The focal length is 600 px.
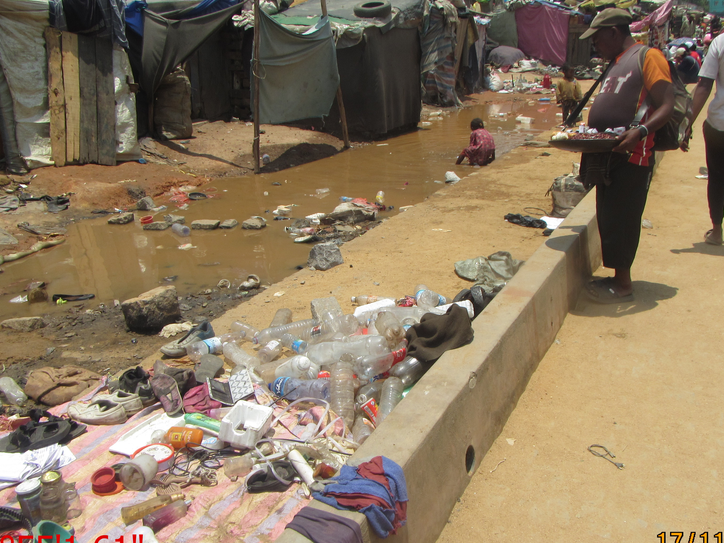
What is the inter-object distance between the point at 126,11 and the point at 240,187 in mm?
3912

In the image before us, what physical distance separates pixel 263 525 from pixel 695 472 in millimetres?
1849

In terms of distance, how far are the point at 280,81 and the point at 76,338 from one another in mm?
7639

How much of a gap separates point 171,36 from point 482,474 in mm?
10378

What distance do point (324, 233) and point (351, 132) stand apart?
7198mm

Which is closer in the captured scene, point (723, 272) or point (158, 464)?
point (158, 464)

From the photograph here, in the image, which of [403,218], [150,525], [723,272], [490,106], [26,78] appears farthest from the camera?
[490,106]

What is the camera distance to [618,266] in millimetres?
4034

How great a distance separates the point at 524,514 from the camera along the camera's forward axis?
7.82 ft

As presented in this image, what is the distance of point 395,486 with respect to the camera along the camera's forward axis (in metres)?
2.01

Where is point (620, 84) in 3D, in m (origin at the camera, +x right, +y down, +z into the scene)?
(1.63, -1.18, 3.74)

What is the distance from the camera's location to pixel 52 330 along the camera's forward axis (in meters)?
4.96

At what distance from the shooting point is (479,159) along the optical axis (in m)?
10.5

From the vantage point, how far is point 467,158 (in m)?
11.1

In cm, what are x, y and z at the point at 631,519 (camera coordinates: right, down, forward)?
(107, 99, 231)

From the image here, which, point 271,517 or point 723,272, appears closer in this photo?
point 271,517

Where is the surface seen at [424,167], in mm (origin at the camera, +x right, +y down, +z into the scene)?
(1148, -1900, 10975)

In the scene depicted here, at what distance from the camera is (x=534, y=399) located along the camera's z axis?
3.13m

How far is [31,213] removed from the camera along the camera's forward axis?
8062 millimetres

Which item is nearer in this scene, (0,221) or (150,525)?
(150,525)

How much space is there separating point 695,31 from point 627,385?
46.3 meters

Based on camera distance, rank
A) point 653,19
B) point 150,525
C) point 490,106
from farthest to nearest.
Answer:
point 653,19
point 490,106
point 150,525

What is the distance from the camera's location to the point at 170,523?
7.95 ft
